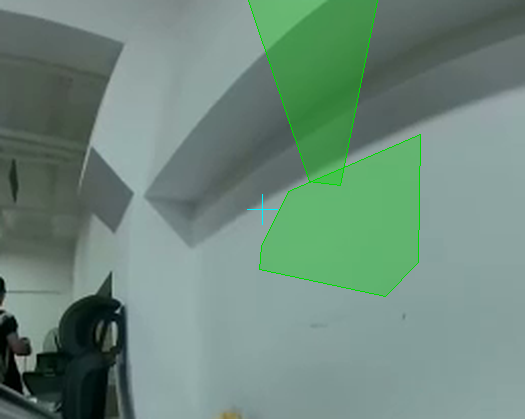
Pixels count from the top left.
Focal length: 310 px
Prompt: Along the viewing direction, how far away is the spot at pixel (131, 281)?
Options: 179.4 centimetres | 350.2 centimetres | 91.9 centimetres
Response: 91.9 centimetres

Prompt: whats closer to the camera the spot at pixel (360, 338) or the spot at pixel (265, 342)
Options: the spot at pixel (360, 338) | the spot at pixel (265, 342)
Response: the spot at pixel (360, 338)

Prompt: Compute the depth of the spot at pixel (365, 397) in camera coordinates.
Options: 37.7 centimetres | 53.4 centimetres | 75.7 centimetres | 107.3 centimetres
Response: 37.7 centimetres

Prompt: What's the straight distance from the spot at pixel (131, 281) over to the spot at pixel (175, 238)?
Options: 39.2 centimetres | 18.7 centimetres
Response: 18.7 centimetres

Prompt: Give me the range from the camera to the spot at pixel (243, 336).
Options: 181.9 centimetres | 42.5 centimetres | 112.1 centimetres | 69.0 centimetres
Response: 69.0 centimetres

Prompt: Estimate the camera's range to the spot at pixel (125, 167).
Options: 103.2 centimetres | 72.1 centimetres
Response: 103.2 centimetres

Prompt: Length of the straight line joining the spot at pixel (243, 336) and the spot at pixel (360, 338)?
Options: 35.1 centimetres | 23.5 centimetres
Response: 35.1 centimetres

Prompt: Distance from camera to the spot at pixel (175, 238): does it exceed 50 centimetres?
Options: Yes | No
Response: Yes

